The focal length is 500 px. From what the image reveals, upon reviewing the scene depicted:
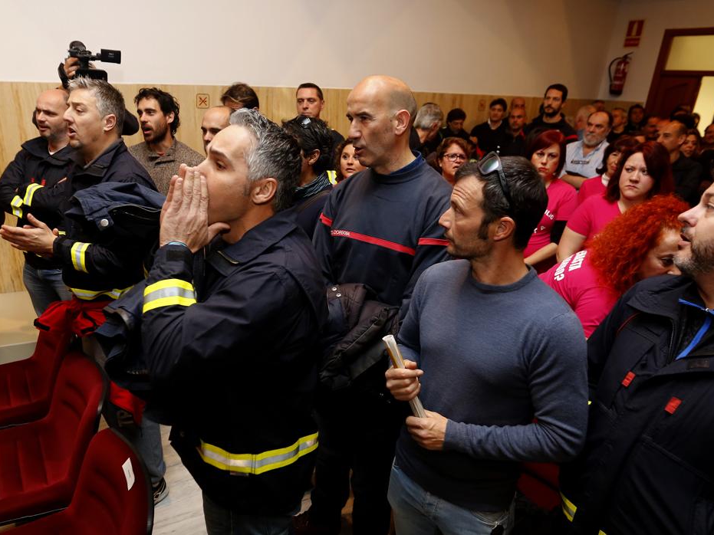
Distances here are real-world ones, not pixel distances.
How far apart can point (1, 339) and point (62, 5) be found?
109 inches

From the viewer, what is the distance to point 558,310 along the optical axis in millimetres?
1323

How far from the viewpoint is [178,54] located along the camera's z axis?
4.64 meters

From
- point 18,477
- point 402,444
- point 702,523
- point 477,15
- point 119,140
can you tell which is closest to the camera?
point 702,523

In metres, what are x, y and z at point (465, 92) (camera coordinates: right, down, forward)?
(1.56, -2.55, 7.42)

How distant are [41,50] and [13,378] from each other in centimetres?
294

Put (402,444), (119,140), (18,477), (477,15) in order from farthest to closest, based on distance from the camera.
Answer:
(477,15) → (119,140) → (18,477) → (402,444)

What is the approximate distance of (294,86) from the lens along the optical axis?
552 centimetres

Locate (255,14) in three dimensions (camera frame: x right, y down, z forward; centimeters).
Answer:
(-104, -257, 500)

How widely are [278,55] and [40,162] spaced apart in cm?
313

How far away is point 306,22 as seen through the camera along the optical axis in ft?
17.7

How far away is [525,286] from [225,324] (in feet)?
2.61

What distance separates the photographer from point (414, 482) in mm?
1547

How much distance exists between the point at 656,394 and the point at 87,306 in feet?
6.83

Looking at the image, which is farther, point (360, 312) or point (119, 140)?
point (119, 140)

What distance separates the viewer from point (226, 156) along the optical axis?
4.36ft

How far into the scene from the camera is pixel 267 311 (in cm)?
121

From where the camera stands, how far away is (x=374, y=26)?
6049 mm

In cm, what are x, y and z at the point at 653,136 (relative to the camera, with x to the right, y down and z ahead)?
(335, -149, 596)

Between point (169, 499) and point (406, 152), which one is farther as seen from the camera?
point (169, 499)

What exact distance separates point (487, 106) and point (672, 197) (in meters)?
6.23

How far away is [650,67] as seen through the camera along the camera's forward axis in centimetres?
883

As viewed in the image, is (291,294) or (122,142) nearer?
(291,294)
